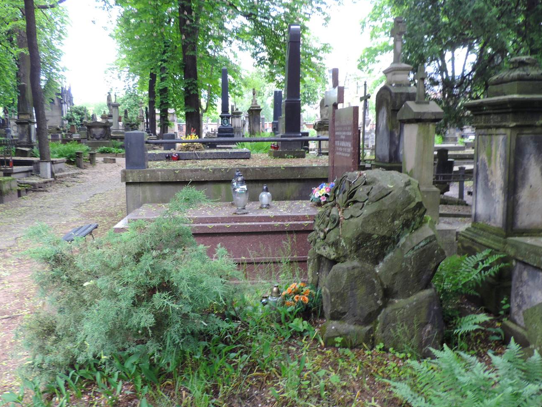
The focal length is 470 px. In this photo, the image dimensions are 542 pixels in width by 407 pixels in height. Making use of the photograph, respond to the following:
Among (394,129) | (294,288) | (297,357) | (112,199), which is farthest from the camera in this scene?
(112,199)

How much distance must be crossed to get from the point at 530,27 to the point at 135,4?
12.1 m

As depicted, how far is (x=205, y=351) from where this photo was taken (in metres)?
3.26

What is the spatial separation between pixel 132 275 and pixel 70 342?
71 cm

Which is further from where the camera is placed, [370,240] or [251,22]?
[251,22]

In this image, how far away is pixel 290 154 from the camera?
1091 centimetres

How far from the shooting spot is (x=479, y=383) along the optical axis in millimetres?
2529

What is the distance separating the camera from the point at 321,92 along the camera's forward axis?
50.2m

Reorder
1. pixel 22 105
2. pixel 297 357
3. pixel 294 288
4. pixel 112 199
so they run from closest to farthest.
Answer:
pixel 297 357
pixel 294 288
pixel 112 199
pixel 22 105

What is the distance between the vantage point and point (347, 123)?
6375mm

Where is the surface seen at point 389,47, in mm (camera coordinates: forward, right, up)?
(18081, 4581, 6039)

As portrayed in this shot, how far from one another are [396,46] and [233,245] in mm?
5227

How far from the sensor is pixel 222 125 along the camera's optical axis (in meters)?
15.8

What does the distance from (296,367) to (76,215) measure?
323 inches

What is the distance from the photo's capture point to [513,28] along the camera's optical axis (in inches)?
377

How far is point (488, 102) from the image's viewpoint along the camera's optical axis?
400 centimetres

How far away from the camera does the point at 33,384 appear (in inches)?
115

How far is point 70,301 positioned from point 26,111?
2264 cm

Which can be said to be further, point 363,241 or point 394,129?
point 394,129

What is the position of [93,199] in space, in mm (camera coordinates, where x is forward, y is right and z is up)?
(12135, -4669, 95)

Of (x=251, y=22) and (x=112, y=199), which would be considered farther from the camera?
(x=251, y=22)

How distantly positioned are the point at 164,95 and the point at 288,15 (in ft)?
18.9

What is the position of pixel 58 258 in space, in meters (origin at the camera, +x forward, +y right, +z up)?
(3.16, -1.45, -0.37)
